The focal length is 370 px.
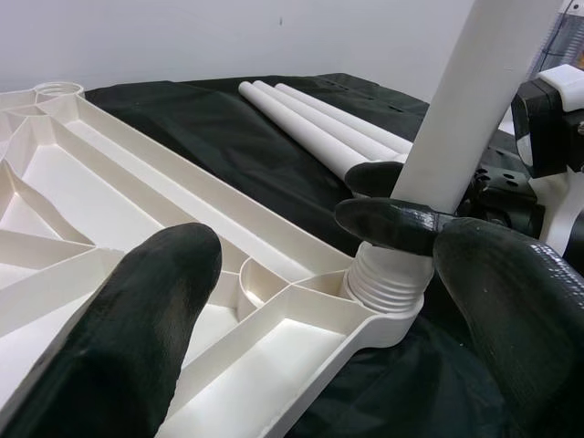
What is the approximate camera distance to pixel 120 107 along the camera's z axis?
0.43m

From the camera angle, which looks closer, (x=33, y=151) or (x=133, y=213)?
(x=133, y=213)

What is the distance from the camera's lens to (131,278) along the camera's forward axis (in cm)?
6.7

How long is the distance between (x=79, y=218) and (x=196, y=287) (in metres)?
0.24

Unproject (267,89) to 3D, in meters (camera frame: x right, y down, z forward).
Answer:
(-0.041, -0.185, 0.532)

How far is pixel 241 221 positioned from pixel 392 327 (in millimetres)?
146

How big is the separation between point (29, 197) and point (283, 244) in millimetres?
201

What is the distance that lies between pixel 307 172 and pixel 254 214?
118 millimetres

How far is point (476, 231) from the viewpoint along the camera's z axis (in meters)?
0.08

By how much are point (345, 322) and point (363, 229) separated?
0.198 feet

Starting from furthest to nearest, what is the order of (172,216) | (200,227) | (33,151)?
(33,151), (172,216), (200,227)

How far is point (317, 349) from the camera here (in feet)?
0.67

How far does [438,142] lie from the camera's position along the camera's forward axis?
0.19m

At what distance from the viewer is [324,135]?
42.7 centimetres

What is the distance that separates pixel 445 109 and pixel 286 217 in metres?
0.16

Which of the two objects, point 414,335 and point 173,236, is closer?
point 173,236

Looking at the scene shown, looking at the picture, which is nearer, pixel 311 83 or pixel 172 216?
pixel 172 216

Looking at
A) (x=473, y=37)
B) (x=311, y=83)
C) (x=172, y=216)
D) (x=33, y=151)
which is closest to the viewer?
(x=473, y=37)

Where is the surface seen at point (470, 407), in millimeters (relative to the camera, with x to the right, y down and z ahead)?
(100, 109, 205)

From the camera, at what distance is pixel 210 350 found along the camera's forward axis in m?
0.18

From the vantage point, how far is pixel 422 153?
0.20 meters

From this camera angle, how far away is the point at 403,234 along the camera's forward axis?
7.53 inches

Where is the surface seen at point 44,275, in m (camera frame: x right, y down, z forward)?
(-0.143, 0.033, 0.204)
